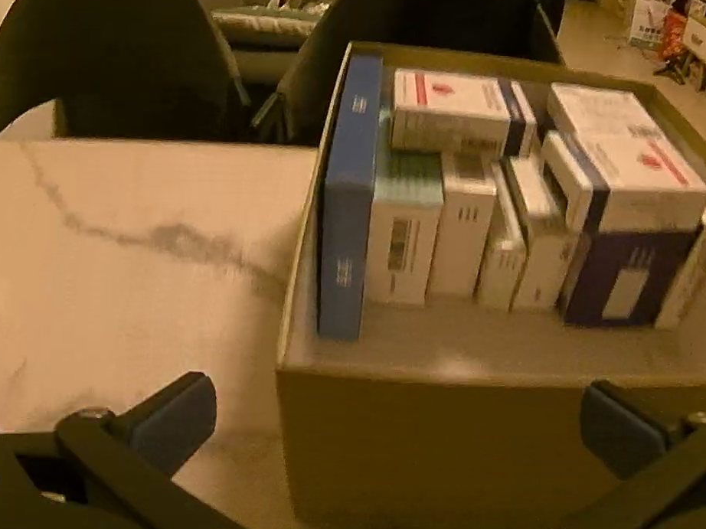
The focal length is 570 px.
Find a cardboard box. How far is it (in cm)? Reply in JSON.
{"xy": [469, 183], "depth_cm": 30.2}
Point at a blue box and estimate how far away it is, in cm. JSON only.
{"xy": [349, 176], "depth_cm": 25.1}
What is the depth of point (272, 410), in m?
0.258
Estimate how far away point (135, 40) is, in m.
0.827
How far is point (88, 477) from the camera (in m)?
0.073
